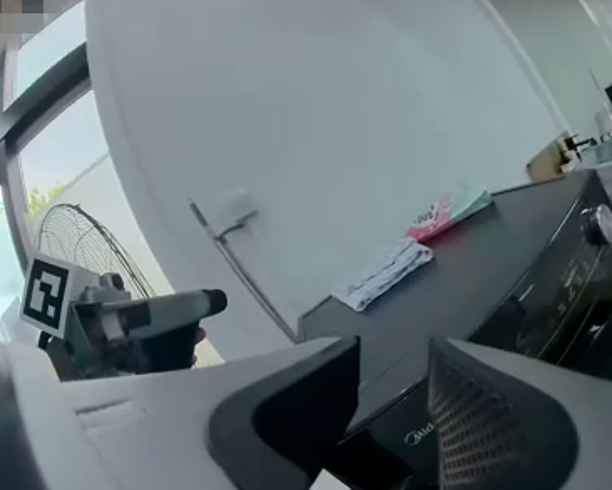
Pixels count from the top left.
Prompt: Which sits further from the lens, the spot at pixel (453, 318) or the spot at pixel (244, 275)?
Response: the spot at pixel (244, 275)

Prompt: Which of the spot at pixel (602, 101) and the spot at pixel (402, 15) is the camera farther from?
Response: the spot at pixel (602, 101)

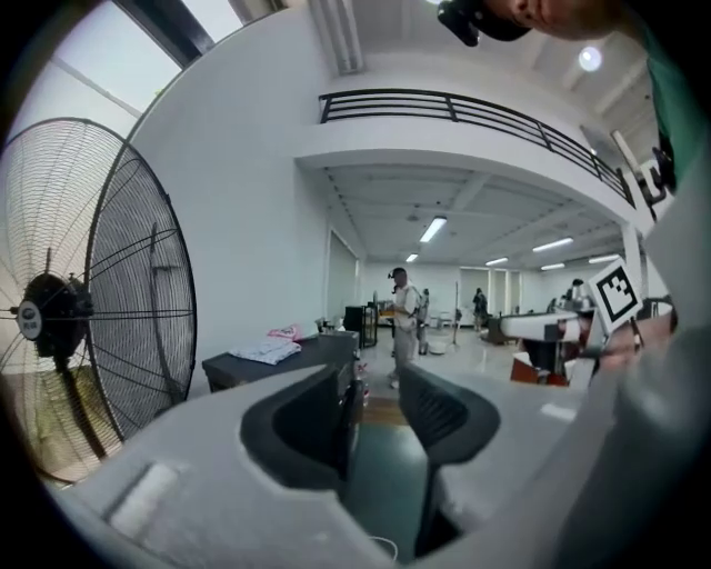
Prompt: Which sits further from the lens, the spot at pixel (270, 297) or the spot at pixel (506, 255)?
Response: the spot at pixel (506, 255)

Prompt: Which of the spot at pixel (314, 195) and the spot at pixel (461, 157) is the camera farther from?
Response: the spot at pixel (314, 195)

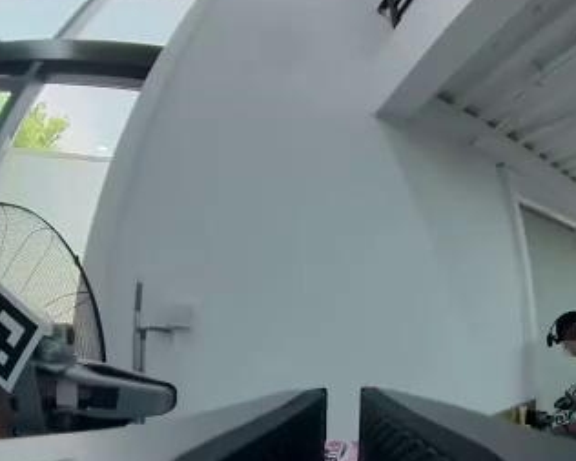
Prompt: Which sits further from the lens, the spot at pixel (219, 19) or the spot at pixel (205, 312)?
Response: the spot at pixel (219, 19)

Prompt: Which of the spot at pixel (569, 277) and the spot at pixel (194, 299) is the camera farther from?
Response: the spot at pixel (569, 277)

